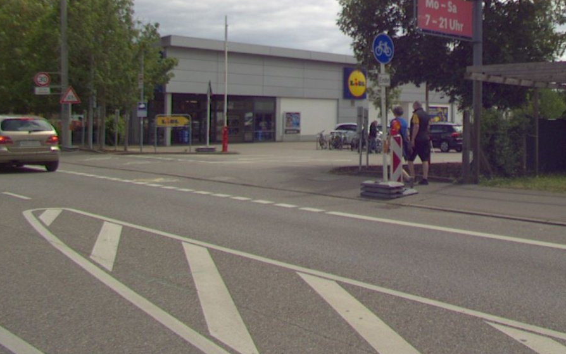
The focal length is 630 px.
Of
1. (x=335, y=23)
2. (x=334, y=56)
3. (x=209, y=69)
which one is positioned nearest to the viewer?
(x=335, y=23)

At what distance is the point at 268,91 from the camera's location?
4643 centimetres

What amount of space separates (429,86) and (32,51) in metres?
22.9

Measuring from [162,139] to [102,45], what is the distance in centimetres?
1687

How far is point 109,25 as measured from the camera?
29.6 m

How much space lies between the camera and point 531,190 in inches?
472

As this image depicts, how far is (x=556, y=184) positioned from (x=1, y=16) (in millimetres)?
35215

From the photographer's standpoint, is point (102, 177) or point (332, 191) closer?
point (332, 191)

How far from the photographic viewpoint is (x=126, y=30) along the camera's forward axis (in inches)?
1116

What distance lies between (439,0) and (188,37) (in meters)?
28.0

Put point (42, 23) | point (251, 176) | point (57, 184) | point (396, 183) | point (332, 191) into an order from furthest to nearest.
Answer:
1. point (42, 23)
2. point (251, 176)
3. point (57, 184)
4. point (332, 191)
5. point (396, 183)

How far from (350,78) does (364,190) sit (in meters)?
39.3

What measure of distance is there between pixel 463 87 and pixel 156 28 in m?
15.8

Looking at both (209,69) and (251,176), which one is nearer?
(251,176)

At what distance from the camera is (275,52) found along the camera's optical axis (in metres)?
45.6

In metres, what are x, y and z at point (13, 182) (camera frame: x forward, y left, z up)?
(15.73, 5.99, -0.05)

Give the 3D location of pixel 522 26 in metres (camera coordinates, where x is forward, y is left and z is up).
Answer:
(17.42, -7.01, 4.25)

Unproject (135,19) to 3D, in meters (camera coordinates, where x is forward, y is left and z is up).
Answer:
(28.94, 6.44, 6.81)

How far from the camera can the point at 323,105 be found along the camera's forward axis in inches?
1988

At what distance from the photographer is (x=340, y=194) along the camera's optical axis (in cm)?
1294

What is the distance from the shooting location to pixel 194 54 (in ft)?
139

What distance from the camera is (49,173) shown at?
18691mm

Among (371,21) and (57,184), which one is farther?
(371,21)
